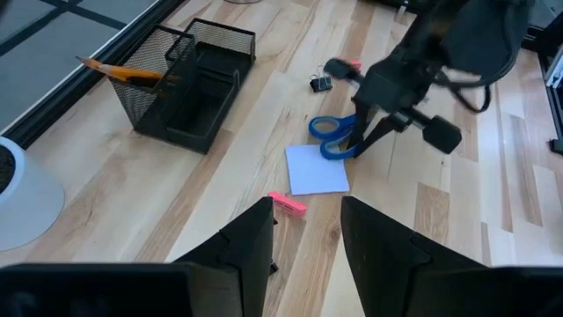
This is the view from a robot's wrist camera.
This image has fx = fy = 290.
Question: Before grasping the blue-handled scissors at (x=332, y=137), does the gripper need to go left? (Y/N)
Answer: N

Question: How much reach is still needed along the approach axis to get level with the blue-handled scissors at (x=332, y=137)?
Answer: Roughly 296 millimetres

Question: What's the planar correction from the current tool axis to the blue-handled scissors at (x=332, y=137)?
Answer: Right by 59 millimetres and down by 52 millimetres

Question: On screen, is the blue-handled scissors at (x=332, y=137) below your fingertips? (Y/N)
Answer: N

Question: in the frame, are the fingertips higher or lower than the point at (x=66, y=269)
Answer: Higher

